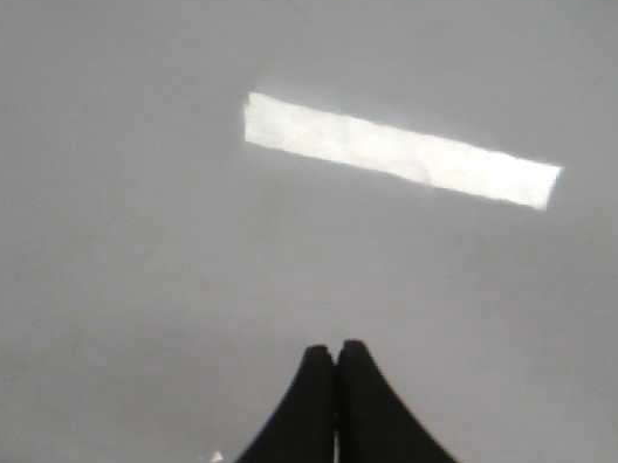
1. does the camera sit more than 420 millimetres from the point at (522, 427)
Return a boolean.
false
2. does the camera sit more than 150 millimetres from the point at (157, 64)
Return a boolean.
true
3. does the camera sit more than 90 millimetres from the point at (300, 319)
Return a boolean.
true
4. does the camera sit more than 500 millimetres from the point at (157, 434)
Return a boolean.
false
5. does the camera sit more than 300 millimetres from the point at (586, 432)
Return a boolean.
false
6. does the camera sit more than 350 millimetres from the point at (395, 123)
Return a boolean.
false
